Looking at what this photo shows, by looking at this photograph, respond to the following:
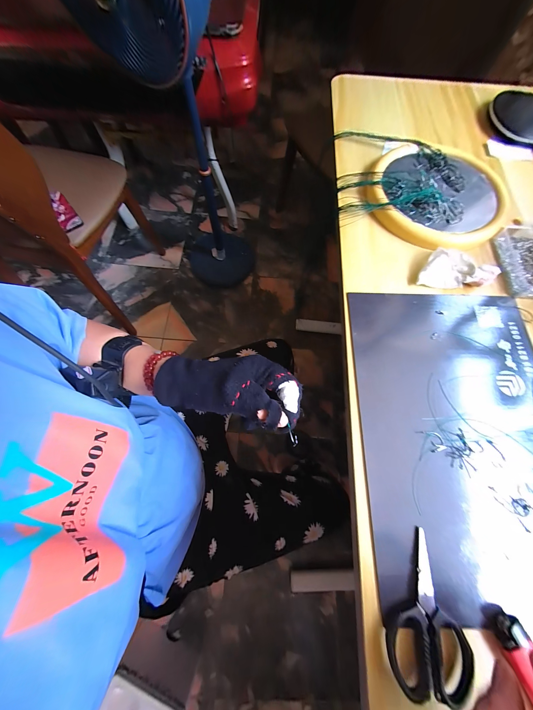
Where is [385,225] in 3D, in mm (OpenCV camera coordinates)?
(155, -169, 305)

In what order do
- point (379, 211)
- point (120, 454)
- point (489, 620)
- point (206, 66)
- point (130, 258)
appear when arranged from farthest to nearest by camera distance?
point (130, 258), point (206, 66), point (379, 211), point (120, 454), point (489, 620)

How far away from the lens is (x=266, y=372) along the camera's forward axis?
24.8 centimetres

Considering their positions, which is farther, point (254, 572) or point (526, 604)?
point (254, 572)

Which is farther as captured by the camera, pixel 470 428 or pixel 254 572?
pixel 254 572

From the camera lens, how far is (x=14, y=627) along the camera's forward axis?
14.7 centimetres

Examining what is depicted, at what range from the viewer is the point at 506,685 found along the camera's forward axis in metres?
0.14

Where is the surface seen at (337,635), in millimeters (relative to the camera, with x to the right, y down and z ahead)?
(241, 951, 788)

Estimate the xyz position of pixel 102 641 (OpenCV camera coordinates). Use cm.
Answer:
(-14.3, 24.9, 20.1)

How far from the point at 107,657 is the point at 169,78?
93.1 cm

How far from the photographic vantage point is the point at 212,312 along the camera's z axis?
3.840 feet

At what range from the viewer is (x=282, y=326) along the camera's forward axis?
3.729 ft

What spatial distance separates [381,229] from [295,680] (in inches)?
51.96

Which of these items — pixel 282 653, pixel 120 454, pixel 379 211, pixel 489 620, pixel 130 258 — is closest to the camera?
pixel 489 620

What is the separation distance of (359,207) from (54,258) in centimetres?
94.4

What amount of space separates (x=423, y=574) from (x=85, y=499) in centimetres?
30.9

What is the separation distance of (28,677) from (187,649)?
963 millimetres

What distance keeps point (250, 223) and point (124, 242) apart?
2.311ft

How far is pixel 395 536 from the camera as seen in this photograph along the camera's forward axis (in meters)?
0.20

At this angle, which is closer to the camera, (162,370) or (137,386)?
(162,370)

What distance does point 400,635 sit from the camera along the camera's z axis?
17.9 cm

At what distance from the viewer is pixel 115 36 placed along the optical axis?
469 millimetres

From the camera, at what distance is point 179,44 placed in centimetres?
45.0
